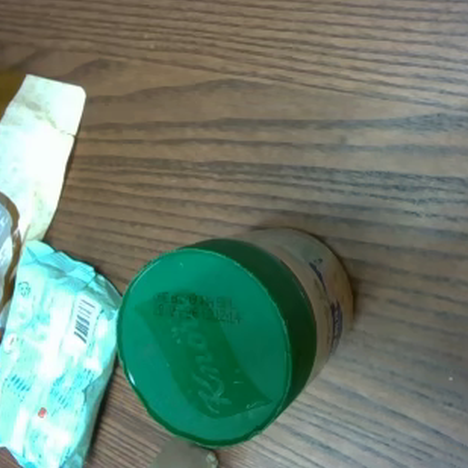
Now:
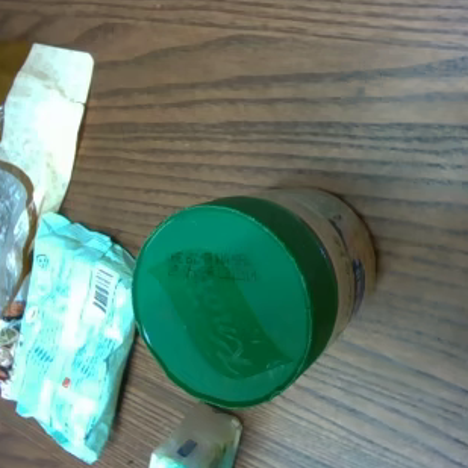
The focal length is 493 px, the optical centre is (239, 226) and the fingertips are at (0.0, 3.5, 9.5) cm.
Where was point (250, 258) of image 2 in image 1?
[234, 300]
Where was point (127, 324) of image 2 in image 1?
[108, 356]
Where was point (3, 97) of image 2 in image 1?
out of view
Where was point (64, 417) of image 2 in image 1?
[38, 448]
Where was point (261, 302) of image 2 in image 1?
[243, 343]
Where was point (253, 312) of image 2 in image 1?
[235, 353]
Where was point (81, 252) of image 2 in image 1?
[64, 281]
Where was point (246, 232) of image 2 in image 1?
[230, 276]
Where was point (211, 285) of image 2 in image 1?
[195, 325]
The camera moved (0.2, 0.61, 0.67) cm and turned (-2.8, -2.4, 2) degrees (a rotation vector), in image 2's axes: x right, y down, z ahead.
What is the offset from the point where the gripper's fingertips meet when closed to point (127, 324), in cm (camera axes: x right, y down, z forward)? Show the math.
Match in image 1: (108, 356)
Lens distortion: small
Without the rotation = (108, 356) rotated by (2.8, 2.4, -2) degrees = (135, 333)
Shift in y = 333 - 324 = 9 px, too small to triangulate
Depth by eye ≈ 26.3 cm
Right of the camera = (x - centre x) × depth / focal length = (127 - 239) × 26.3 / 493 = -6.0 cm
Down from the camera = (y - centre y) × depth / focal length = (324 - 226) × 26.3 / 493 = 5.2 cm
Offset = (right, down, depth) - fingertips = (-6.0, 5.2, 26.3) - (0.0, 3.5, 9.5) = (-6.0, 1.7, 16.8) cm
Between the fingers? no
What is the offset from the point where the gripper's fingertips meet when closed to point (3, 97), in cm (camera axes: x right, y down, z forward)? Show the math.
Match in image 1: out of view, so can't triangulate
Depth by eye ≈ 27.5 cm
Right of the camera ≈ -13.3 cm
Down from the camera ≈ -7.3 cm
Offset = (right, down, depth) - fingertips = (-13.3, -7.3, 27.5) - (0.0, 3.5, 9.5) = (-13.3, -10.8, 18.0) cm
Between the fingers? no
